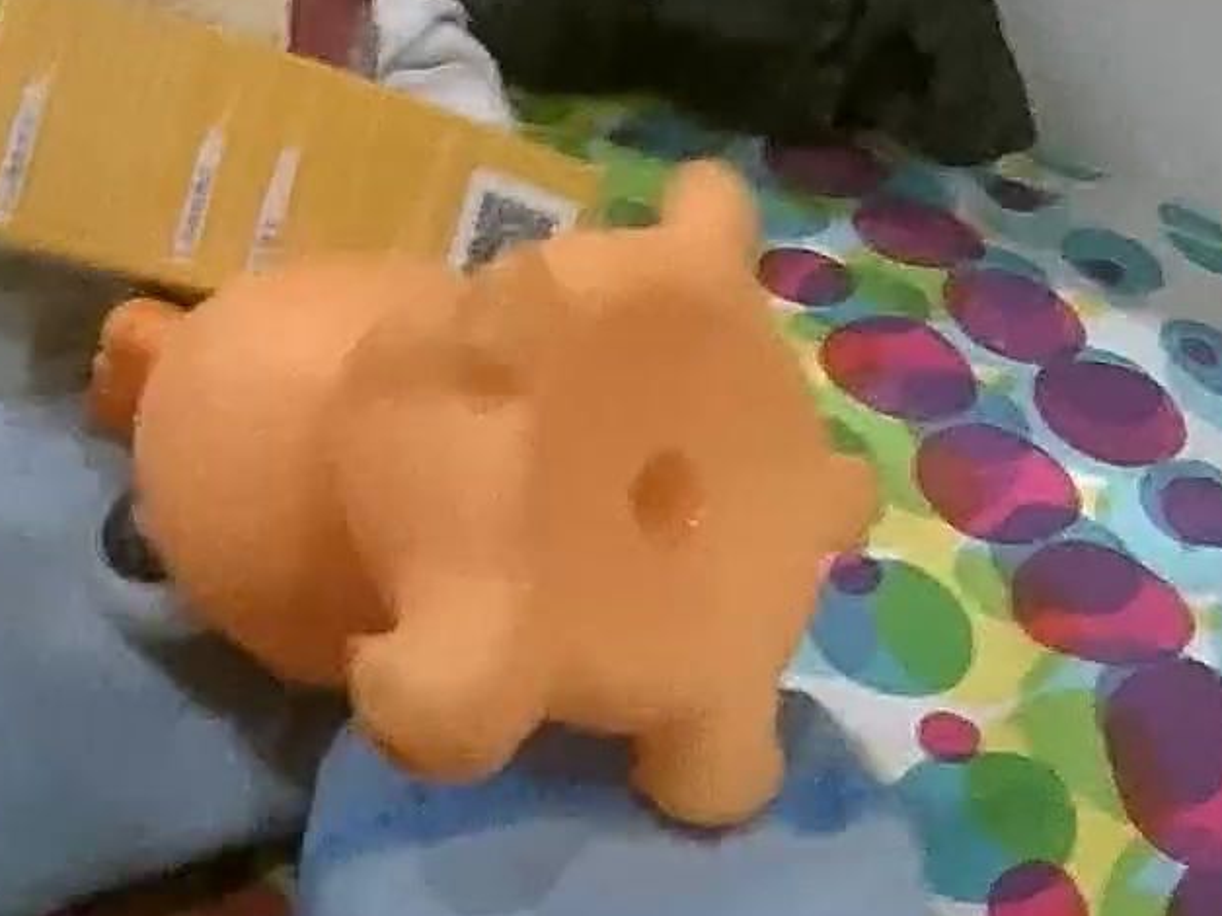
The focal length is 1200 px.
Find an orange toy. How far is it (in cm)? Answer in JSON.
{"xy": [523, 492], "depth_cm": 8.0}
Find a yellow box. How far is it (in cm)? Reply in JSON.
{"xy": [123, 139], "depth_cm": 11.3}
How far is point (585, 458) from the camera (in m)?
0.083
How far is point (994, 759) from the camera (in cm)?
15.2
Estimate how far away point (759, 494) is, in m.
0.096
